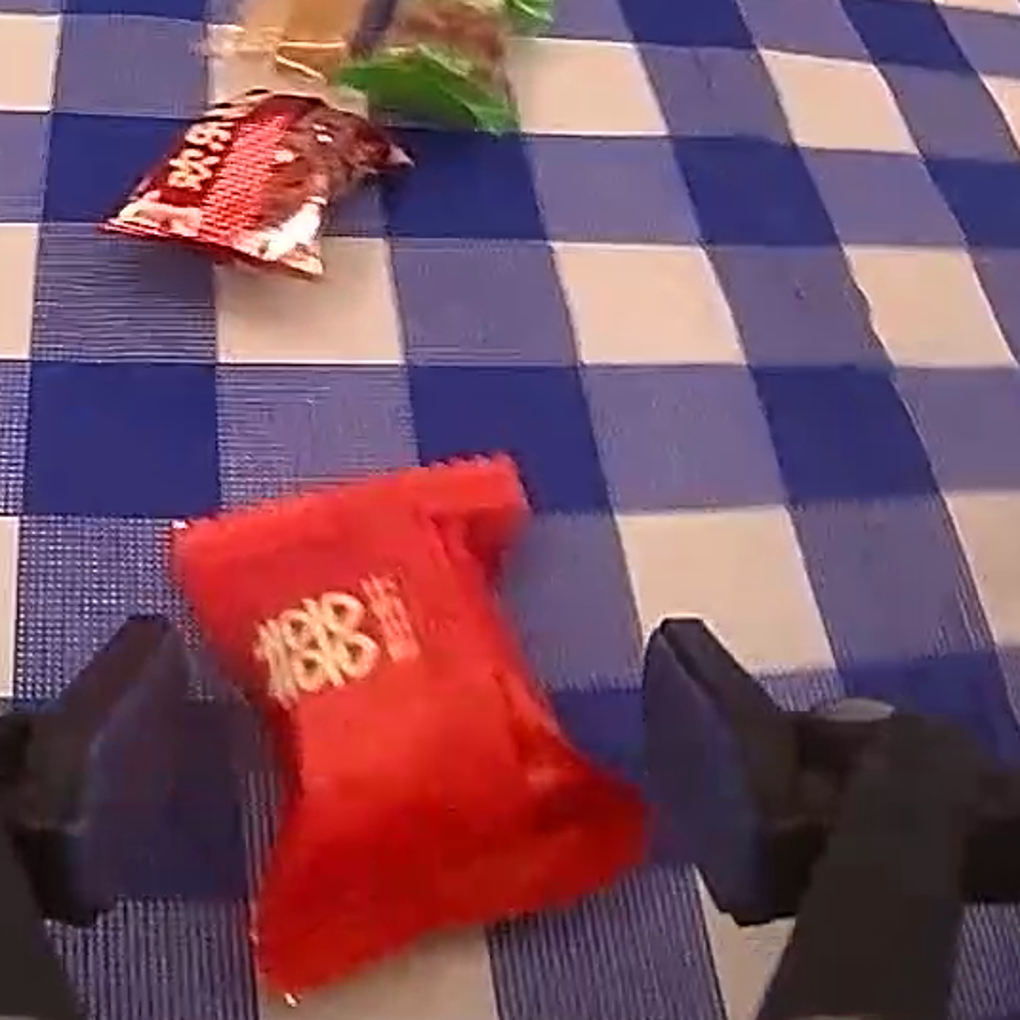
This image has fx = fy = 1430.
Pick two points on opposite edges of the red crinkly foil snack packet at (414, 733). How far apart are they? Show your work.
Actual size ≈ 5.4 cm
Opposite edges: (355, 481), (462, 934)
Size in the image = √((462 - 355)² + (934 - 481)²) = 465 px
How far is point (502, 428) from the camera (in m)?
0.21
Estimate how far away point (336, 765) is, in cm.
14.1
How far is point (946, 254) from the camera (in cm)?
25.3
